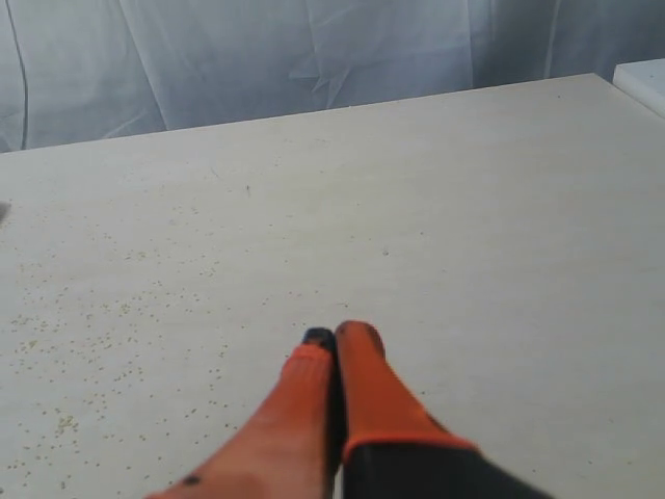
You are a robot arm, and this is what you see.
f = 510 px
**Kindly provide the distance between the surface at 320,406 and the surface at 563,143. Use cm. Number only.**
51.7

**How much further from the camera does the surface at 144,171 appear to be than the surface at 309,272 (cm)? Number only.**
18.3

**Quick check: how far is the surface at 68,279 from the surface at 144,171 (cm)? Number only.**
18.7

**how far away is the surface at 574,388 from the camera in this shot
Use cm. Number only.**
29.9

